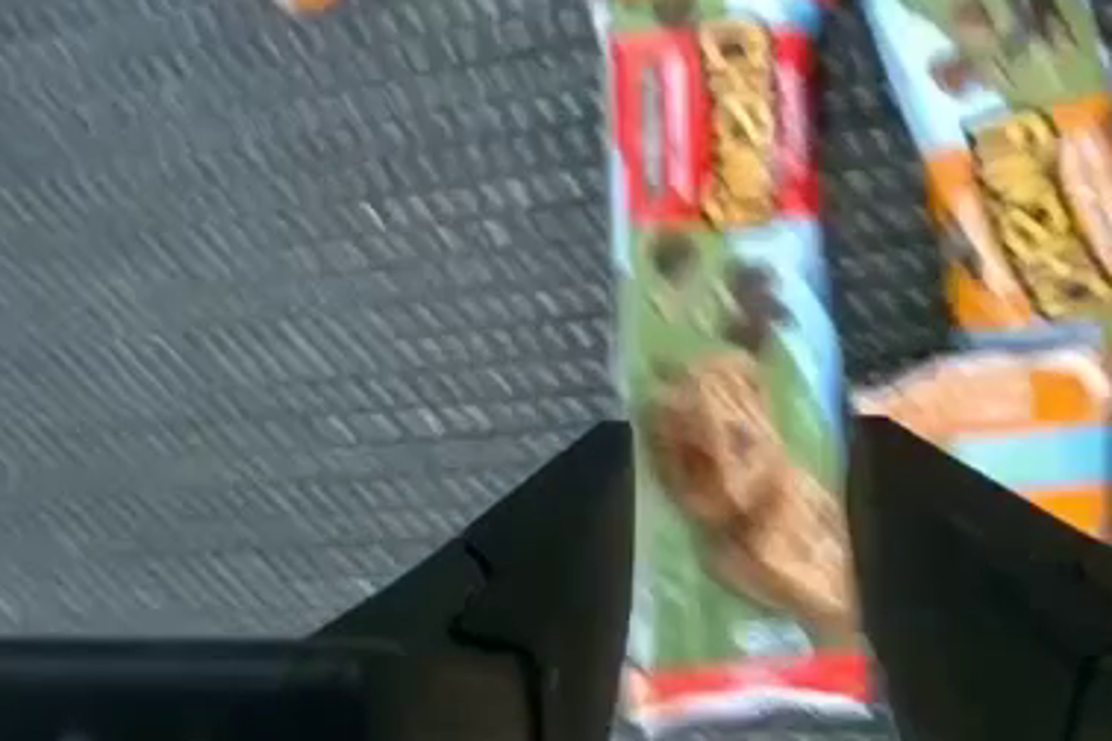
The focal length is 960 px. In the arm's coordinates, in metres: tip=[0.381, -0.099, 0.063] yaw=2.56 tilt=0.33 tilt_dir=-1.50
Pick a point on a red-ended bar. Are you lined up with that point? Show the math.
Red-ended bar: pixel (731, 292)
Going straight down, the gripper lands at: (786, 386)
Error right in the picture ≈ -0.009 m
Error up in the picture ≈ 0.016 m
Picture right, in the arm's axes = (cos(yaw), sin(yaw)) = (cos(2.56), sin(2.56)) = (-0.836, 0.549)
Picture up, in the arm's axes = (-sin(yaw), cos(yaw)) = (-0.549, -0.836)
Move = error right × picture right + error up × picture up = -0.009 × (-0.836, 0.549) + 0.016 × (-0.549, -0.836) = (-0.001, -0.018) m
Goal = tip + move = (0.381, -0.099) + (-0.001, -0.018) = (0.380, -0.117) m
Distance to move = √((-0.001)² + (-0.018)²) = 0.018 m
Lined up (within 0.02 m)? 0.018 < 0.02, so yes
